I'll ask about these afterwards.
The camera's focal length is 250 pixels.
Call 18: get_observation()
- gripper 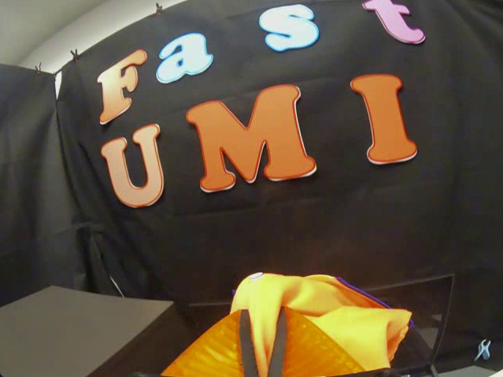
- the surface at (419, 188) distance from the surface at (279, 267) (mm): 523
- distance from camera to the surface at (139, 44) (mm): 841
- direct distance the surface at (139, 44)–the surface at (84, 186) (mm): 742
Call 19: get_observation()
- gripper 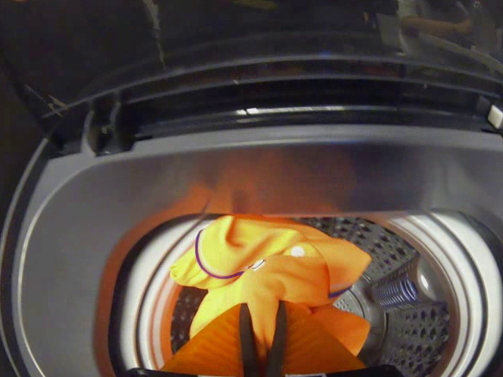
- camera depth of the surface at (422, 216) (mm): 173
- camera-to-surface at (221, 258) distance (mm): 157
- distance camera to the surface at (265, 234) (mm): 166
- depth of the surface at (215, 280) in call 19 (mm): 153
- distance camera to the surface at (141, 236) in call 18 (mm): 900
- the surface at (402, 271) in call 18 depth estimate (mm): 669
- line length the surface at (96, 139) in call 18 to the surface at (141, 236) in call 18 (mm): 499
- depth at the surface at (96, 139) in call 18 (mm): 902
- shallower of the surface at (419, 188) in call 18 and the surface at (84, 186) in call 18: surface at (419, 188) in call 18
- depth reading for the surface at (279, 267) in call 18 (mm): 770
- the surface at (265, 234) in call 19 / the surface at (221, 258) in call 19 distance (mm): 35
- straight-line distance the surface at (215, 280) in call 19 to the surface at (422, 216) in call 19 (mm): 170
